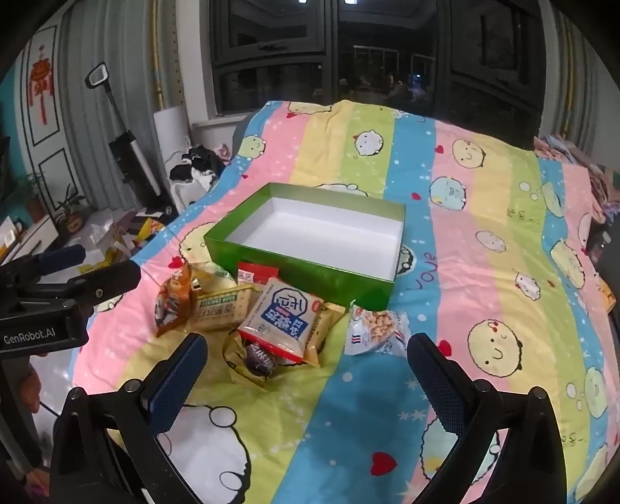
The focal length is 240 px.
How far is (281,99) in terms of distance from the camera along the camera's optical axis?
1077 mm

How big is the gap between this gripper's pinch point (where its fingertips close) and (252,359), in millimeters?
119

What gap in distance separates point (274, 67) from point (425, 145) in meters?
0.973

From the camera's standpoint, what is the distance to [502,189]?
0.451 metres

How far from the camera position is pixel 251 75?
983mm

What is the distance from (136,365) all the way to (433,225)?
0.578 m

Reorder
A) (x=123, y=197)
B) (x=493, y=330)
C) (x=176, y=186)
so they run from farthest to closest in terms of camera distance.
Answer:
(x=123, y=197) > (x=176, y=186) > (x=493, y=330)

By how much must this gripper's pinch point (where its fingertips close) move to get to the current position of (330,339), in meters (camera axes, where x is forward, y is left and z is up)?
(0.151, -0.026, -0.053)

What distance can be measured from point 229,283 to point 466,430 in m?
0.324

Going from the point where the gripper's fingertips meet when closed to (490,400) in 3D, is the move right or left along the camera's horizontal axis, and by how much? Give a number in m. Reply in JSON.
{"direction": "right", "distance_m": 0.059}

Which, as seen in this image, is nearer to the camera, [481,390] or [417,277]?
[481,390]

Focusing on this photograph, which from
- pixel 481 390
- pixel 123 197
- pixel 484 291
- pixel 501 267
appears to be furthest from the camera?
pixel 123 197

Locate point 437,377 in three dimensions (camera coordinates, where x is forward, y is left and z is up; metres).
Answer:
(0.075, -0.049, -0.043)

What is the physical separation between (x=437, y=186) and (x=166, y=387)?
64.3 centimetres

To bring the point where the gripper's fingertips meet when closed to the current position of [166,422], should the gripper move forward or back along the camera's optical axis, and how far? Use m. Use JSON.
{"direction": "back", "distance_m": 0.069}

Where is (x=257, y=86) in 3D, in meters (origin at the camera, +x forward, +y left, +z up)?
(1.033, 0.280, 0.990)

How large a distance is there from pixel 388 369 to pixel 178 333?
0.884 ft

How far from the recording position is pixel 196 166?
24.46 inches

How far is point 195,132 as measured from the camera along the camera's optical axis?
1121mm

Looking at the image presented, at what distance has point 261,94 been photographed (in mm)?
1066

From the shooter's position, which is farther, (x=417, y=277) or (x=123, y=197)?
(x=123, y=197)

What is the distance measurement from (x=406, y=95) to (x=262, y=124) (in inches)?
33.06

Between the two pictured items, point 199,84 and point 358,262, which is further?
point 199,84

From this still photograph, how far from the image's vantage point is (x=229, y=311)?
26.8 cm

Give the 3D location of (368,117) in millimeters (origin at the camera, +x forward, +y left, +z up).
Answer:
(546, -164, 403)

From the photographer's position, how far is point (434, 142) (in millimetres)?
507

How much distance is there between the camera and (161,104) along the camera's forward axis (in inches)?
35.13
